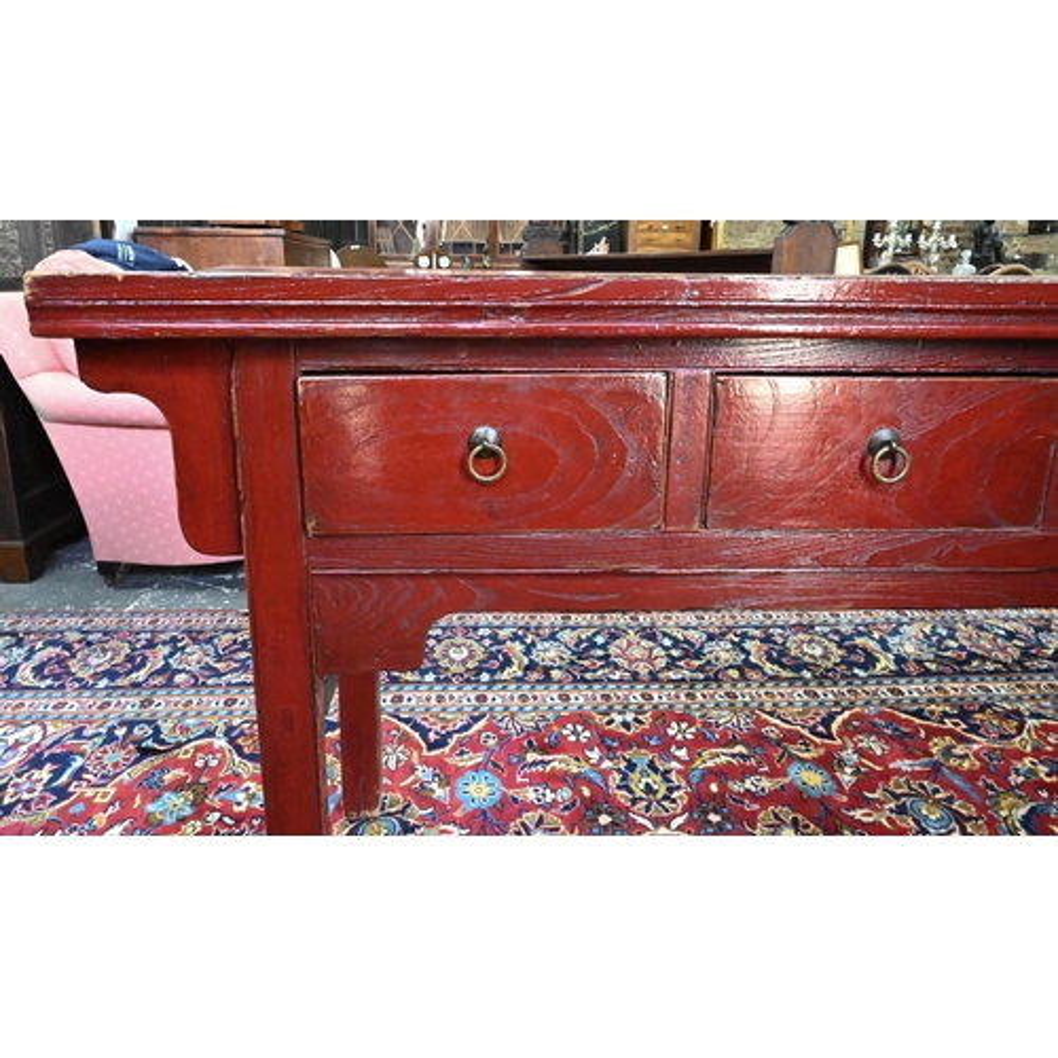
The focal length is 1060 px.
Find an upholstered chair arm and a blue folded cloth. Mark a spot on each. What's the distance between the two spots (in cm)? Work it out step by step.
Upholstered chair arm: at (87, 403), depth ≈ 277.1 cm
Blue folded cloth: at (130, 254), depth ≈ 302.3 cm
Offset across the image ≈ 45.2 cm
Depth offset = 302.3 − 277.1 = 25.2 cm
Total distance = √(offset across the image² + depth offset²) = √(45.2² + 25.2²) = 51.8 cm
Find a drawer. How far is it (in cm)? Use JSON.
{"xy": [436, 466], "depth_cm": 140.9}
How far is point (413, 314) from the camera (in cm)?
134.5
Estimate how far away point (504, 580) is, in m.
1.446
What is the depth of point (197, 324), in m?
1.343
